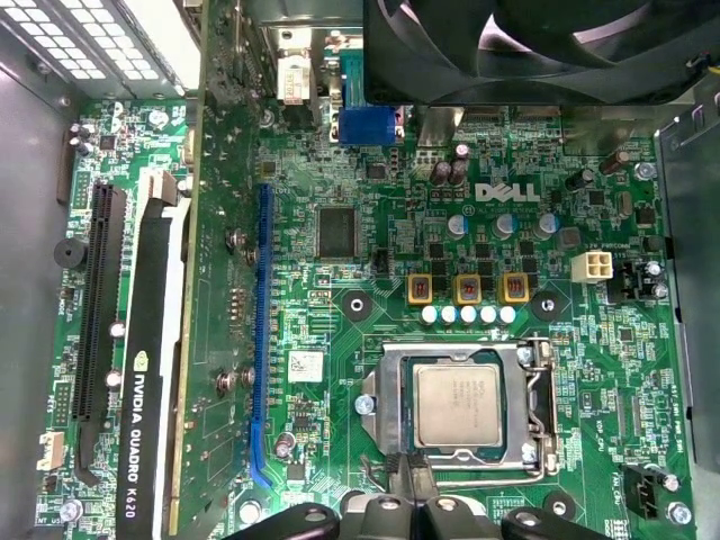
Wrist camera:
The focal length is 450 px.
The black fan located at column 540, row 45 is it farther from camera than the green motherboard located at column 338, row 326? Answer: no
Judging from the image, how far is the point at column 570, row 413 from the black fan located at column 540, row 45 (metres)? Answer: 0.129 metres
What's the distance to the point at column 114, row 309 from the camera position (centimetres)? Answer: 17.1 centimetres
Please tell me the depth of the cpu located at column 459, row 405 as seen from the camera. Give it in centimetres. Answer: 16.4 centimetres
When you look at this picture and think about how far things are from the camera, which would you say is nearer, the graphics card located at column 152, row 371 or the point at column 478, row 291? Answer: the graphics card located at column 152, row 371
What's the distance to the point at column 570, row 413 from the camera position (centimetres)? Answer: 16.9 centimetres
